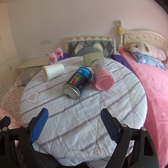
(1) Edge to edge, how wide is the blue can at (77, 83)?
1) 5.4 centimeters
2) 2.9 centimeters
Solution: 1) 5.4 centimeters
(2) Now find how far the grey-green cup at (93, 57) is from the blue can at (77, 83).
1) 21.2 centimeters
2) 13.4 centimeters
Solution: 1) 21.2 centimeters
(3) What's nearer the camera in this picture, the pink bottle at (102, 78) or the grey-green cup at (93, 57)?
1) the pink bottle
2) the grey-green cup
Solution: 1) the pink bottle
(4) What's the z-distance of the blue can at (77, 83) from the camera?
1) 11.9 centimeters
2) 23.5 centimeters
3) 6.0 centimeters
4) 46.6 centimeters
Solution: 2) 23.5 centimeters
